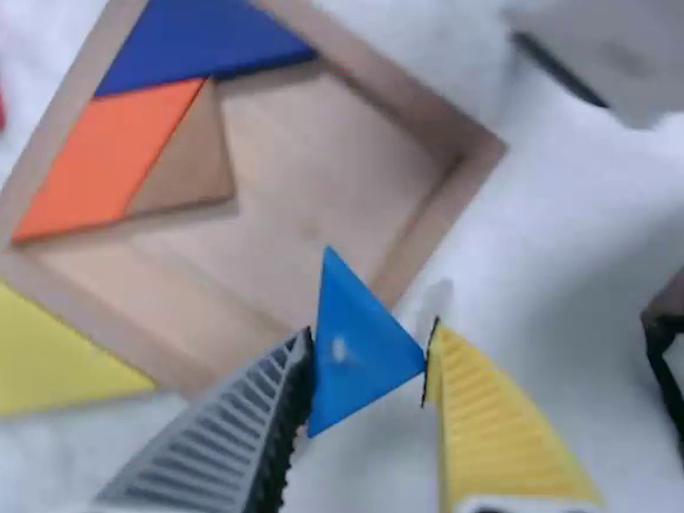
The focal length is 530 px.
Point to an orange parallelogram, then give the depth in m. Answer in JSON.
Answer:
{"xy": [102, 154], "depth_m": 0.164}

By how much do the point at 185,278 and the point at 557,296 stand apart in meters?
0.121

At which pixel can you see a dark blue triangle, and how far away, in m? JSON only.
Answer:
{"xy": [197, 33], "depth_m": 0.157}

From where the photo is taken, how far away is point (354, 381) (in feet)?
0.386

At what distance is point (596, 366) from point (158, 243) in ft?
0.488

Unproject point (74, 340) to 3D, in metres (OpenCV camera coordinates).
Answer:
(-0.088, 0.028, 0.175)

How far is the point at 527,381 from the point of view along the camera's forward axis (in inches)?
6.83

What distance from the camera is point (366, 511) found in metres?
0.183

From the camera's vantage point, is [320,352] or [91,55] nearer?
[320,352]

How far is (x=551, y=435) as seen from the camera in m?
0.091

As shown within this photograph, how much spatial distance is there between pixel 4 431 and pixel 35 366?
31mm

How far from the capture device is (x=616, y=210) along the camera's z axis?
165 millimetres

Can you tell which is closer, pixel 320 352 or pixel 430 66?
pixel 320 352

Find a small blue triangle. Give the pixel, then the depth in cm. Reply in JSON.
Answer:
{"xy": [352, 324], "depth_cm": 11.7}

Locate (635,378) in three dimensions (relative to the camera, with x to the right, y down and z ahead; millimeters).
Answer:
(95, 39, 171)

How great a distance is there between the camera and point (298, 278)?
0.174 metres

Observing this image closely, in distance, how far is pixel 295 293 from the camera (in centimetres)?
17.4

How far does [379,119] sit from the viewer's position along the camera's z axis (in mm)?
165

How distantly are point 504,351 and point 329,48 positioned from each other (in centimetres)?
11.0

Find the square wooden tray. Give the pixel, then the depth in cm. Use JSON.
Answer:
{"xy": [449, 196], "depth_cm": 16.0}
